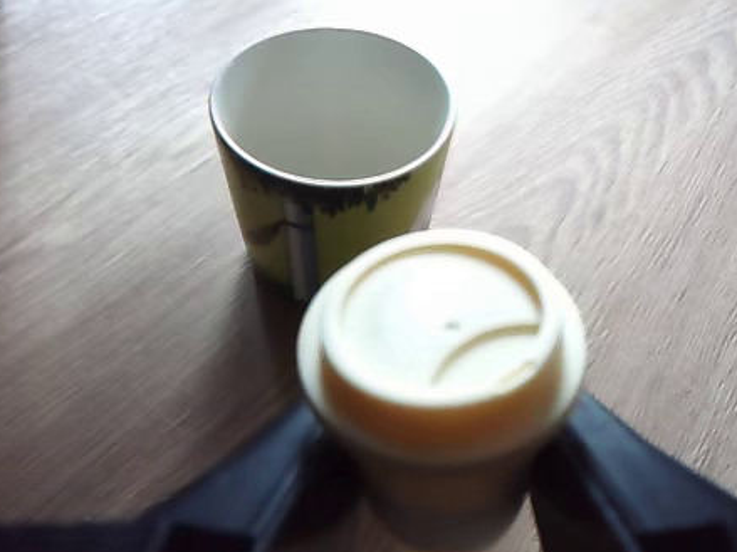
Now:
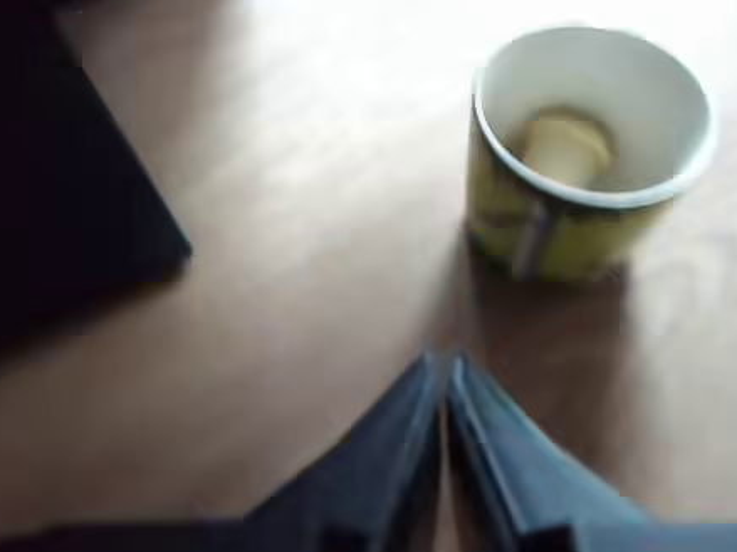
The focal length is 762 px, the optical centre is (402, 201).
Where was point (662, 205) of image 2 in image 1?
[416, 186]
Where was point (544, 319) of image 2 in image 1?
hidden
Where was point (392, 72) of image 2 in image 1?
[163, 122]
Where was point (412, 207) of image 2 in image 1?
[191, 249]
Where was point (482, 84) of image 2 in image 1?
[224, 97]
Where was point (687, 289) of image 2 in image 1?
hidden
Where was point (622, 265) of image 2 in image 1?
hidden
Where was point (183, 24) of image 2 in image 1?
out of view
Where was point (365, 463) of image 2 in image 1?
on the gripper
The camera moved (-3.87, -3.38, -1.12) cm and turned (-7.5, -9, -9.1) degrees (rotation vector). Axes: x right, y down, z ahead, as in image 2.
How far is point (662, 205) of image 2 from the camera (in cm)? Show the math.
Match in image 1: (416, 186)
Lens distortion: small
With the camera's turn undone = (416, 186) rotated by (7.5, 9, 9.1) degrees = (548, 97)
Parallax in x = 548 − 662 = -114 px
Pixels from centre = 548 − 402 = 146 px
Depth = (focal length × move right − pixels from centre × move ahead) ÷ parallax = (762 × (-3.87) − 146 × (-1.12)) ÷ (-114) = (-2948.94 − (-163.52)) ÷ (-114) = -2785.42 ÷ (-114) = 24.4 cm
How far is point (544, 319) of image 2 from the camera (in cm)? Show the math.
Match in image 1: hidden, so can't triangulate
Depth ≈ 30.1 cm
